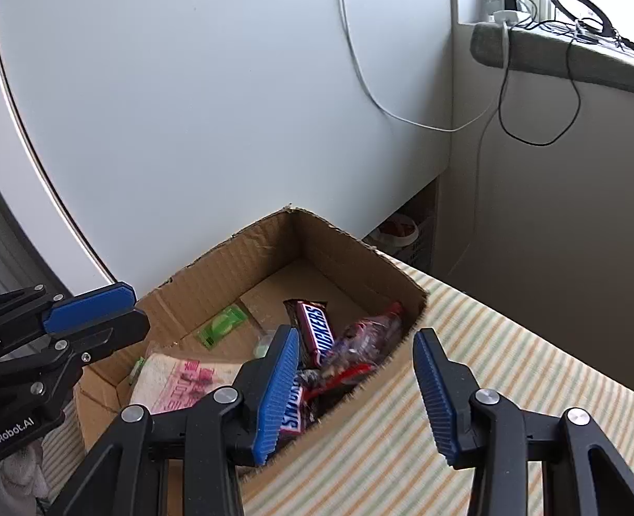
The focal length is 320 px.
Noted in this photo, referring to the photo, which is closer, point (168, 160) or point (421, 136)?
point (168, 160)

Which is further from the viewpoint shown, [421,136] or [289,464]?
[421,136]

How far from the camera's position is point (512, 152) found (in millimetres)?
481

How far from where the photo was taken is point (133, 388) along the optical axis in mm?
211

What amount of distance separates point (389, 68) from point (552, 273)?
1.689 feet

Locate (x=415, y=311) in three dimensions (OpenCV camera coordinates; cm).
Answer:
(6.7, 3.7, 21.0)

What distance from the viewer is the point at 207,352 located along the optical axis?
0.266 metres

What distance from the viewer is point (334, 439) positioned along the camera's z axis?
0.652ft

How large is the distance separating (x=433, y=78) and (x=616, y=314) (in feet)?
1.971

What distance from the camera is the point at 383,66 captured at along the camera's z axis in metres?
0.377

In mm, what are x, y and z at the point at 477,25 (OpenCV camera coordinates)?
(262, -400, 389)

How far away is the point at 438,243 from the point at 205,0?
734 millimetres

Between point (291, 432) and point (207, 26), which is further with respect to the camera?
point (207, 26)

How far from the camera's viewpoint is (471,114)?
19.98 inches

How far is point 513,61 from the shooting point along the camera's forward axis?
382 millimetres

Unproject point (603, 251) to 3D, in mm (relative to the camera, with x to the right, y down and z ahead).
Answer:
(522, -10, 413)

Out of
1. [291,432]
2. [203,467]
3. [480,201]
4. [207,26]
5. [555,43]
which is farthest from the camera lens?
[480,201]

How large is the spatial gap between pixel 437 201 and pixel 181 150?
1.966 feet

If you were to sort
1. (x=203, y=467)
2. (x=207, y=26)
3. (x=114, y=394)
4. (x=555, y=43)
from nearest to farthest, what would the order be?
(x=203, y=467) < (x=207, y=26) < (x=114, y=394) < (x=555, y=43)

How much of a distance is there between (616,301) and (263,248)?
2.172ft

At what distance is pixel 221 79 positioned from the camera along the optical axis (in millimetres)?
255

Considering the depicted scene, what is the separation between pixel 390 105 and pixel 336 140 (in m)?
0.114

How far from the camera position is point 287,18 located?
26.0 centimetres
